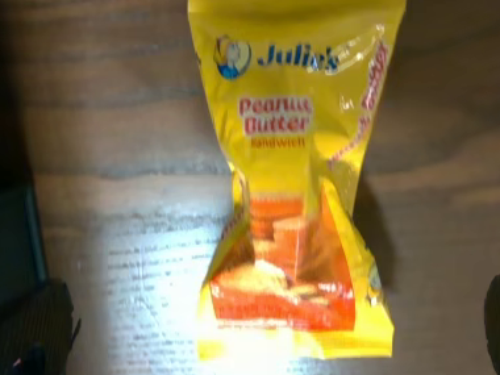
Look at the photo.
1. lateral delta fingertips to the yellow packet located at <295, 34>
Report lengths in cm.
0.6 to the right
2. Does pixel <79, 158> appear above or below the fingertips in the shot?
above
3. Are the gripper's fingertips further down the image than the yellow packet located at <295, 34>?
yes
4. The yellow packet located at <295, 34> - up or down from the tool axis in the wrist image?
up
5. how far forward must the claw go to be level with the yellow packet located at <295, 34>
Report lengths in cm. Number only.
5.1
